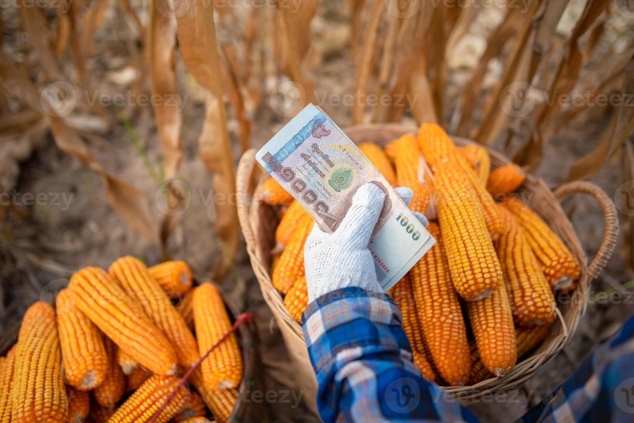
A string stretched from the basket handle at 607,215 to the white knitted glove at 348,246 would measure 0.315 m.
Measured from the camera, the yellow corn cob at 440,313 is 0.445 m away.
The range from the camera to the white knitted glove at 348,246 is 0.371 m.
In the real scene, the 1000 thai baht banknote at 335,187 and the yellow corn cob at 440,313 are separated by 0.170 m, point to point.
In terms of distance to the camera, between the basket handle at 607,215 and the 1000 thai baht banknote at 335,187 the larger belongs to the basket handle.
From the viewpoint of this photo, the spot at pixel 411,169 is 0.527 m away.
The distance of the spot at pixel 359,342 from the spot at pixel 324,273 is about 0.067 m.
